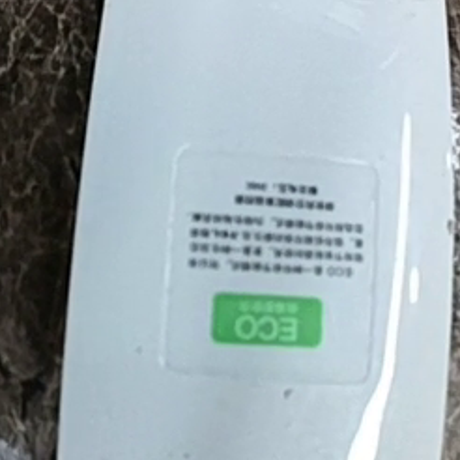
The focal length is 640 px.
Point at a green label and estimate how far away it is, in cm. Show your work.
Location: (247, 320)
Opposite edges: (213, 318), (321, 323)
Size in pixels = sqrt((321 - 213)^2 + (323 - 318)^2) = 108 px
Real size ≈ 1.5 cm
Distance from the camera = focal length * real size / size in pixels = 640 * 1.5 / 108 = 8.9 cm
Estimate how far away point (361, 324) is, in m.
0.085
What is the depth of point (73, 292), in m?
0.084
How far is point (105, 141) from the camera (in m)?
0.086
